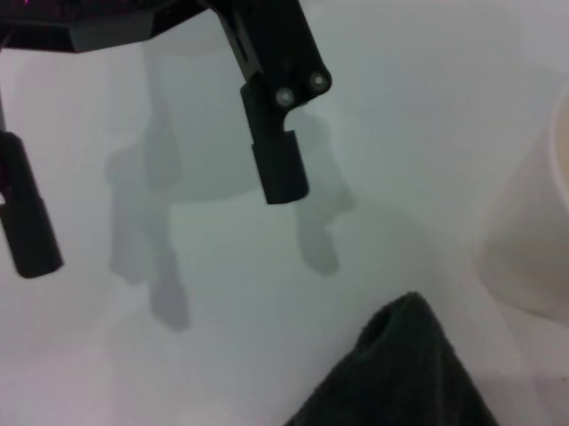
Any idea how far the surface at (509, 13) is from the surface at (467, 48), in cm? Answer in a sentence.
A straight line from the surface at (509, 13) to the surface at (467, 48) would be 3.2 centimeters long.
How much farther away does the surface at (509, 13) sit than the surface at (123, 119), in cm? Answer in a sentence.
The depth of the surface at (509, 13) exceeds that of the surface at (123, 119) by 3.6 centimeters.
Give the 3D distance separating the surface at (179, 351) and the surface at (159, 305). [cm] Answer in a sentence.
The estimated distance from the surface at (159, 305) to the surface at (179, 351) is 2.0 centimeters.
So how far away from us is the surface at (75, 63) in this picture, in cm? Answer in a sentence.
The camera sees the surface at (75, 63) at a depth of 24.6 centimeters.
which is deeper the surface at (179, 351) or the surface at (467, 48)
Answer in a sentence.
Of the surface at (179, 351) and the surface at (467, 48), the one with the larger depth is the surface at (467, 48).
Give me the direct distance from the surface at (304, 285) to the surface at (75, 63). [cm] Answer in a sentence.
The Euclidean distance from the surface at (304, 285) to the surface at (75, 63) measures 14.2 centimeters.
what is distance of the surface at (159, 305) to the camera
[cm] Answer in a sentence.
The surface at (159, 305) has a depth from the camera of 21.5 centimeters.
